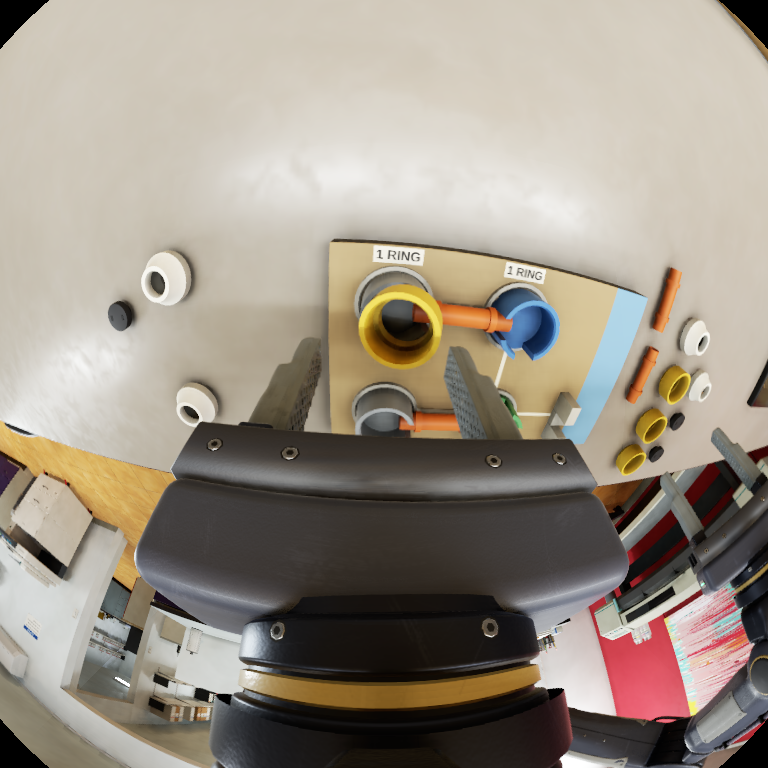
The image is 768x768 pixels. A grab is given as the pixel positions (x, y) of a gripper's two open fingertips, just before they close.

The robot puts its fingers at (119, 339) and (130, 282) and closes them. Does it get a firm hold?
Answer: Yes

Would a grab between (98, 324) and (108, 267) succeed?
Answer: No

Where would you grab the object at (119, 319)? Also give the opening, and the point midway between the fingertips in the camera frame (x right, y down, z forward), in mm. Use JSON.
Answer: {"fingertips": [[114, 291], [134, 334]], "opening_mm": 54, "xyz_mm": [-275, -75, 237]}

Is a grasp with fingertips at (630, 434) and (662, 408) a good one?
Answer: Yes

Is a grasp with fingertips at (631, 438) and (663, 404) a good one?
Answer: Yes

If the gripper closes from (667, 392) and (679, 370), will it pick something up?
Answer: No

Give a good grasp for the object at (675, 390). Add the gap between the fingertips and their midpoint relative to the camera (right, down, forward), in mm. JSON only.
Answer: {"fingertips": [[655, 400], [683, 360]], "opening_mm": 71, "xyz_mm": [390, -4, 290]}

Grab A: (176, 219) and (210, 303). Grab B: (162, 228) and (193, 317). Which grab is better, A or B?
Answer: B

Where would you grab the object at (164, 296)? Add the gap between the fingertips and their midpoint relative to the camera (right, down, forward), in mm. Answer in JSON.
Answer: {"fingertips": [[160, 240], [185, 309]], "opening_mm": 70, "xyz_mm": [-190, -98, 219]}

